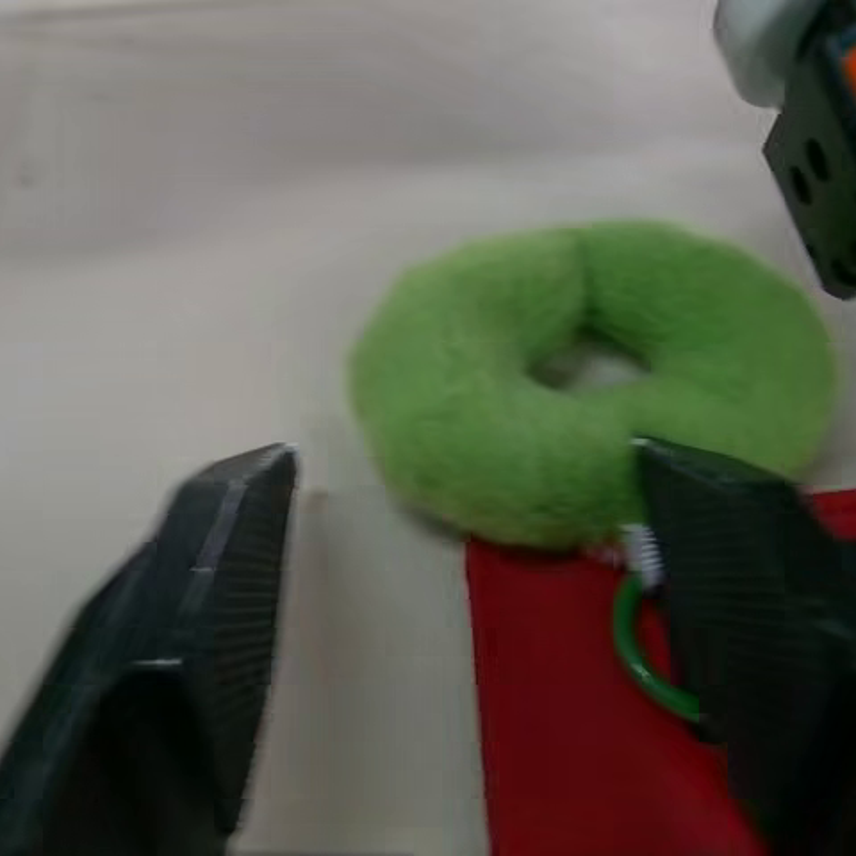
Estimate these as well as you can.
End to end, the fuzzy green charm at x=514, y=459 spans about 2.9in.
